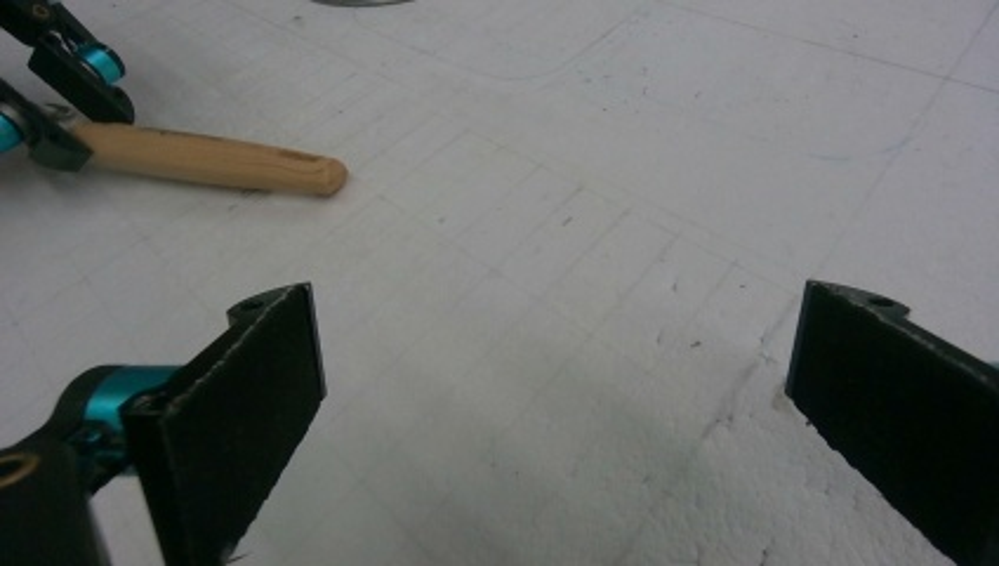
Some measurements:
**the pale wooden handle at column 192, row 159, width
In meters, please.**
It measures about 0.017 m.

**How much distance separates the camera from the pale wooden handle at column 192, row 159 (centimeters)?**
Estimated at 19.2 cm.

